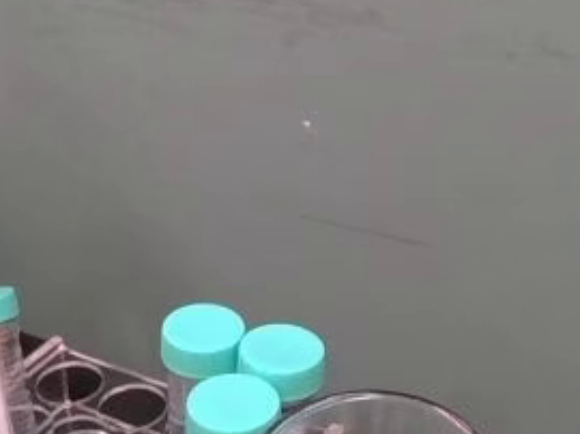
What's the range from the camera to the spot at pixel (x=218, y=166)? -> 0.758 meters
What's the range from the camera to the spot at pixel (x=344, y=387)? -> 0.802 meters
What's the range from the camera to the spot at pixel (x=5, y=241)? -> 0.931 meters
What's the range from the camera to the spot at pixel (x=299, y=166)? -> 0.719 meters
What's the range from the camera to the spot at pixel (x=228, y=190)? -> 0.763 meters
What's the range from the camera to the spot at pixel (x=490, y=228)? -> 0.665 meters
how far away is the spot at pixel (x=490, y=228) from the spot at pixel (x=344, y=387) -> 0.230 meters
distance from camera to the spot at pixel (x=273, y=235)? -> 0.762 meters
